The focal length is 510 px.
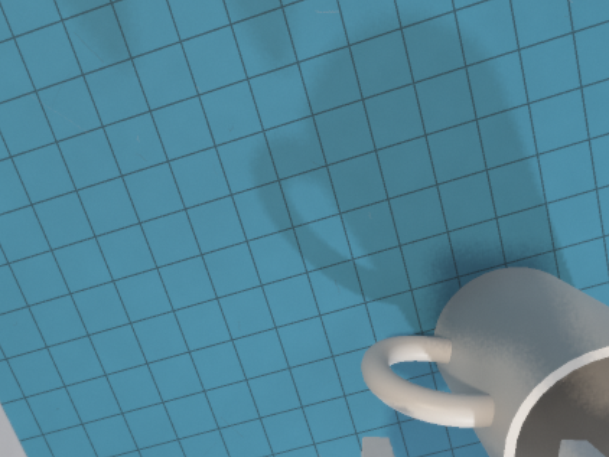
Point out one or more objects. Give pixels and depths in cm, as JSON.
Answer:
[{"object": "mug", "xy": [596, 402], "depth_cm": 19.7}]

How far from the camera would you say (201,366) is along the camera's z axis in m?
0.22

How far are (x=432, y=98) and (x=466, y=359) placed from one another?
0.10 meters

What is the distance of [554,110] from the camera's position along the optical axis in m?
0.20

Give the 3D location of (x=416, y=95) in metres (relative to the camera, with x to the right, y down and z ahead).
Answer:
(0.042, -0.050, 0.202)

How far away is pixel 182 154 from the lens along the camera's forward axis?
20.4cm

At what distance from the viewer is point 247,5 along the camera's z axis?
7.69 inches

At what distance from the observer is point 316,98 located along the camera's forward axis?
20.1 centimetres

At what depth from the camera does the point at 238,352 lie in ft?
0.72

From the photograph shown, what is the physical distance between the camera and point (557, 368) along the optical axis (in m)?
0.14

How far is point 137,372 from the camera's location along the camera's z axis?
22.1 cm

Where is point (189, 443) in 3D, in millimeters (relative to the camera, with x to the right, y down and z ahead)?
(-53, 100, 227)
